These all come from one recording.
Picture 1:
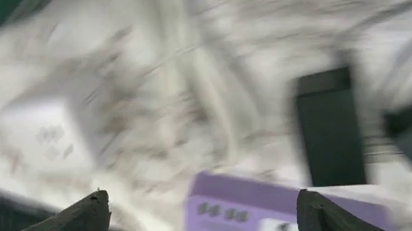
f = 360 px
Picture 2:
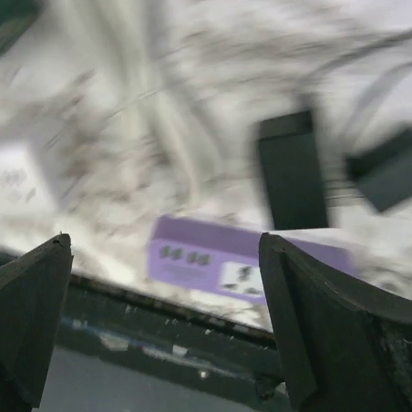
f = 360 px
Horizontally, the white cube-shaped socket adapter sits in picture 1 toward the left.
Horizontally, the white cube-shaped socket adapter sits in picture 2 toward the left.
